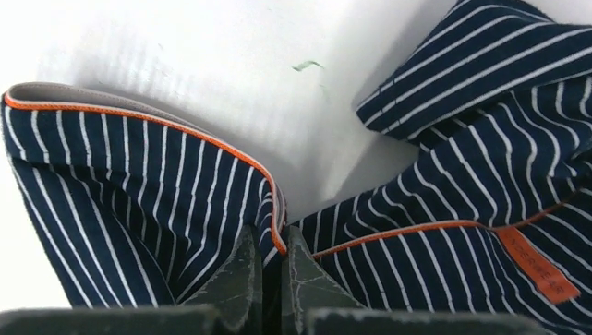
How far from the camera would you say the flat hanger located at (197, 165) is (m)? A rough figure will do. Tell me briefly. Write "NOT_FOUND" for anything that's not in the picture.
NOT_FOUND
